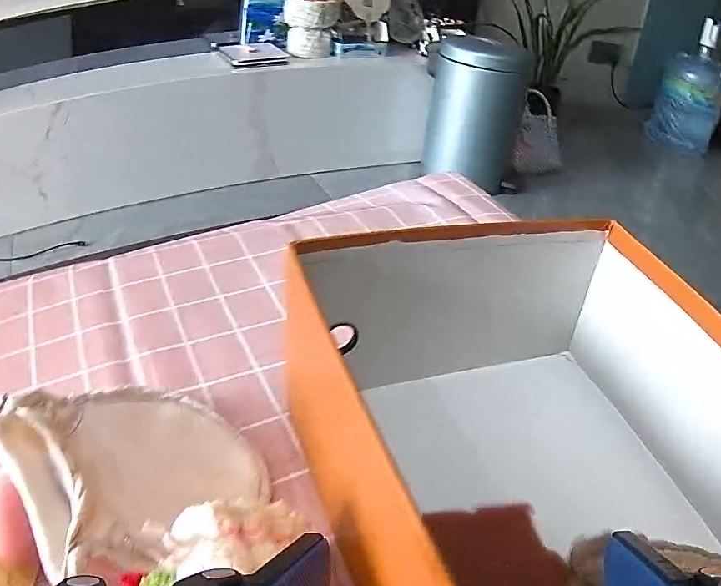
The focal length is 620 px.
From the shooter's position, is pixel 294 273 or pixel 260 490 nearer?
pixel 294 273

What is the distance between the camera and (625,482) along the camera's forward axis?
342 mm

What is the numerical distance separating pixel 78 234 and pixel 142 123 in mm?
294

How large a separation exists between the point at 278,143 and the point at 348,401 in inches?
55.66

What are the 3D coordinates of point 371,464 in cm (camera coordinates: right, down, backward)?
(0.3, 6.0, -21.5)

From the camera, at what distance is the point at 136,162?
1421 mm

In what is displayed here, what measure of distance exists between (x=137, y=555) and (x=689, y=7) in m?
2.69

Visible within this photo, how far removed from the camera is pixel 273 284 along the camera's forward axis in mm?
495

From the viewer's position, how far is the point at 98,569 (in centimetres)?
24.6

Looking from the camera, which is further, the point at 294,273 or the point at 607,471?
the point at 607,471

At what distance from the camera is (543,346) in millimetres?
428

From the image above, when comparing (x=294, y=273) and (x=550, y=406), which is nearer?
(x=294, y=273)

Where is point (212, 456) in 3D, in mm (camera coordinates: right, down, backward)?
(-87, 90, -343)

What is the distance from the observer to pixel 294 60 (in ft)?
4.99

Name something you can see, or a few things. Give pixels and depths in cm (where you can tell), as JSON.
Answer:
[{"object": "grey bin", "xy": [473, 111], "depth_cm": 151.1}, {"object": "water jug", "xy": [688, 100]}, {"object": "plant", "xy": [551, 27], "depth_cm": 180.4}]

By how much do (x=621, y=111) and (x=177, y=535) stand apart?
252.0cm

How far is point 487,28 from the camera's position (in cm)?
186.7

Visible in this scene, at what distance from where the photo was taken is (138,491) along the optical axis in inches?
12.45
